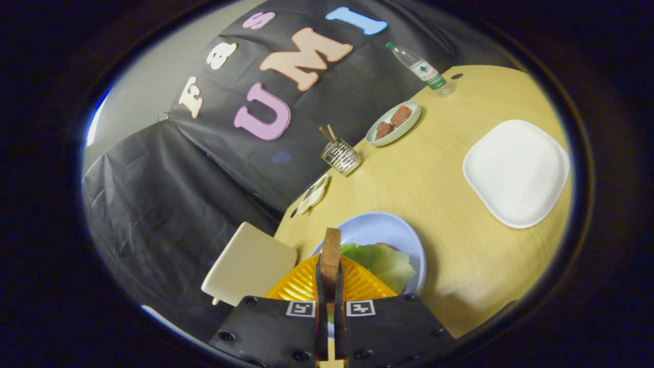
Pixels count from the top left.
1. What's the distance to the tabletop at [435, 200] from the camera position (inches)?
7.8
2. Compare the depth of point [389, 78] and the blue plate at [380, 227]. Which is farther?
point [389, 78]
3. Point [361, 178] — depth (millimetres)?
429
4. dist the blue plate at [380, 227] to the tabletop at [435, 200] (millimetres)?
90
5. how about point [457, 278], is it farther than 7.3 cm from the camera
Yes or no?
Yes.
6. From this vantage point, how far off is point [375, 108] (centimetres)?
67.4
